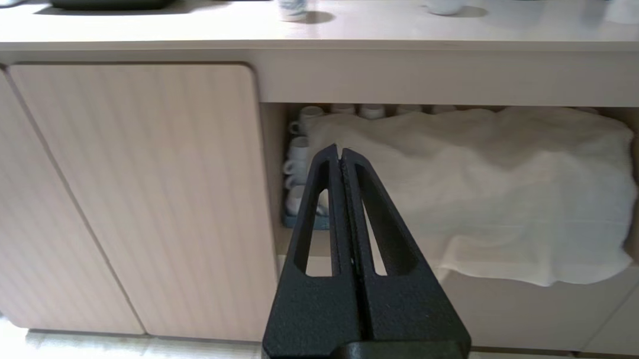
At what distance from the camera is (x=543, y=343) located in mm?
1059

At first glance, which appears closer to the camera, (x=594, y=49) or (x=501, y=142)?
(x=594, y=49)

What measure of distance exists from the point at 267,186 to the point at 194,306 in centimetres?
47.9

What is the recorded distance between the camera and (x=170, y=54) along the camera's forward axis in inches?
22.94

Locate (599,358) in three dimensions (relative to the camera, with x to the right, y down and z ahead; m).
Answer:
(0.773, 0.496, 1.087)

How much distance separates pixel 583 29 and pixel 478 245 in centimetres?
47.0

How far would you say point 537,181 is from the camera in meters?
0.822

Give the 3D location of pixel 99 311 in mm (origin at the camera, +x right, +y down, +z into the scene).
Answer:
(-617, 371, 1051)

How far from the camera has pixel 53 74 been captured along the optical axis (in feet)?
1.976

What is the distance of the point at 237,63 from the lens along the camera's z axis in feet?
1.919

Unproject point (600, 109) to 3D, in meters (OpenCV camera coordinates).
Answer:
(0.680, -0.170, 0.947)

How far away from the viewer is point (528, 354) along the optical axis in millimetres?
1095

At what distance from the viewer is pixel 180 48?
57.5 cm

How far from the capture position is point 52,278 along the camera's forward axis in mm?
962

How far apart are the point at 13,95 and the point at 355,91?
22.73 inches

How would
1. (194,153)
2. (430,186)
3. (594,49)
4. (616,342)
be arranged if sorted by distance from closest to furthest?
(594,49) → (194,153) → (430,186) → (616,342)

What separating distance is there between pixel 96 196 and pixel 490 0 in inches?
33.96

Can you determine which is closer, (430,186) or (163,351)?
(430,186)

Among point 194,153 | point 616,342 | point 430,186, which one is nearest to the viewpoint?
point 194,153

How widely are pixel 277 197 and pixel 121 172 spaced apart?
31.6cm

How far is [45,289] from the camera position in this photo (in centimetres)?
99.6

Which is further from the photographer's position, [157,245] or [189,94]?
[157,245]

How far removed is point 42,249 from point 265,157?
0.631m
